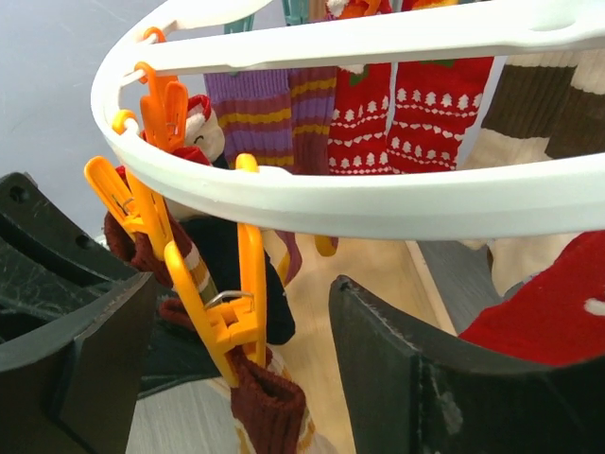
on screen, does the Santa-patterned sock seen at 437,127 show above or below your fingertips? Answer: The Santa-patterned sock seen at 437,127 appears above the fingertips in the camera image.
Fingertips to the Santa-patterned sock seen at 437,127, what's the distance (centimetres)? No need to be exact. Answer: The Santa-patterned sock seen at 437,127 is 35 centimetres away.
